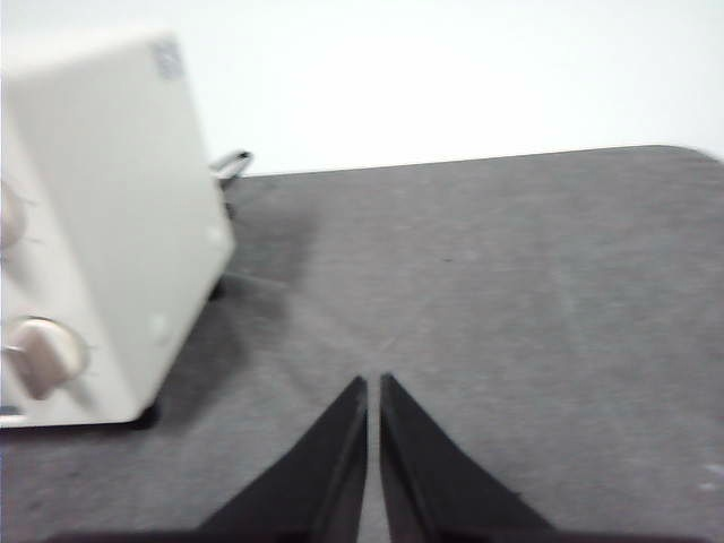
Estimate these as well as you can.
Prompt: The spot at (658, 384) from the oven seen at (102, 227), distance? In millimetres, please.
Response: 313 mm

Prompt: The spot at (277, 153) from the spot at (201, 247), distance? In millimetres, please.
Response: 338 mm

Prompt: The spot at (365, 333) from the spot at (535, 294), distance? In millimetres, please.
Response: 136 mm

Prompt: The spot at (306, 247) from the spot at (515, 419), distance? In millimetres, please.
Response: 276 mm

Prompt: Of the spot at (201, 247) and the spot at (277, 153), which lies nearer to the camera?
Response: the spot at (201, 247)

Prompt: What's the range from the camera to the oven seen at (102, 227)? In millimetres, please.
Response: 238 mm

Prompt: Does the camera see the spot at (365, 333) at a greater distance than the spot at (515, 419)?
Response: yep

